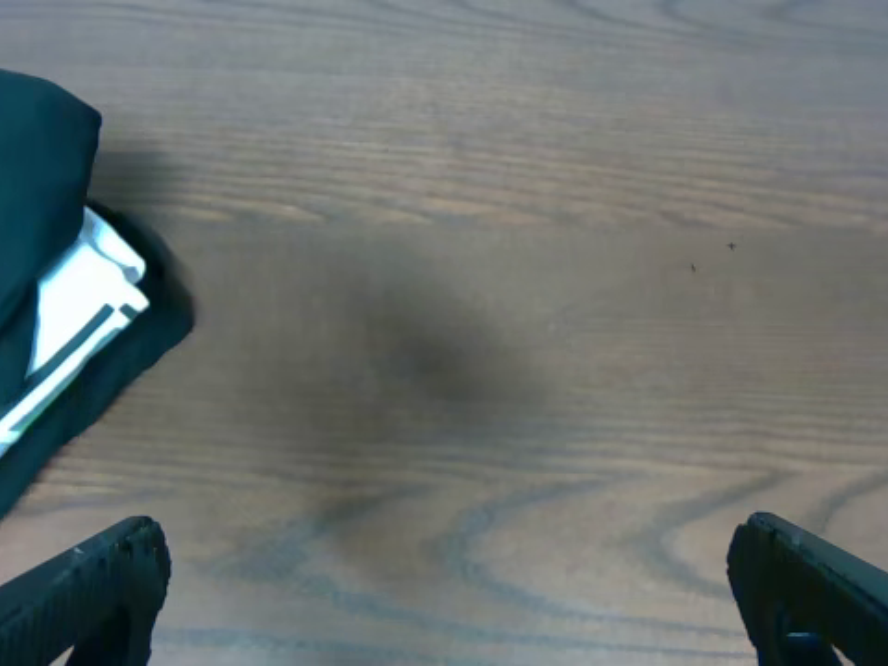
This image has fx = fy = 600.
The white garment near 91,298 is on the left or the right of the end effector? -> left
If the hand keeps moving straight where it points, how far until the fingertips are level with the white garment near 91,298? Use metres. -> 0.186
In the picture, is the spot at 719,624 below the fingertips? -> yes
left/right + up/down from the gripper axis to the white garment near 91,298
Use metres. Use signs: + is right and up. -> [-0.169, -0.036]
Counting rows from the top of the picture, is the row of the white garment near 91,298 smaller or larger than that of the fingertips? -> smaller
